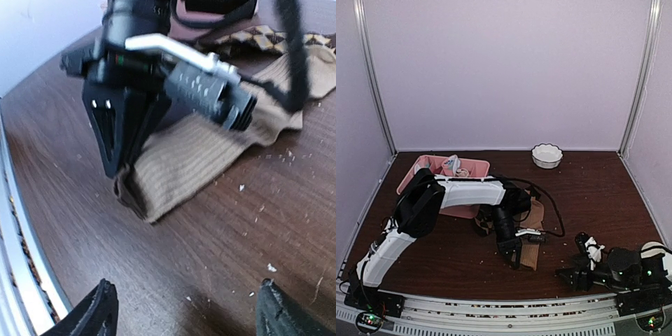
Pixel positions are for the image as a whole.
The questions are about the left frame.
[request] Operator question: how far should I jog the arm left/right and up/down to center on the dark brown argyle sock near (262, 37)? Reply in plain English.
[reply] Move 10.4cm right and 13.5cm up.
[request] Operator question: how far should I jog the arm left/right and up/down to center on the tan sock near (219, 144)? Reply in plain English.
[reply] Move 3.0cm right and 2.4cm up.
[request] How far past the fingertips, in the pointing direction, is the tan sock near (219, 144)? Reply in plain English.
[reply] Still 12.7cm.
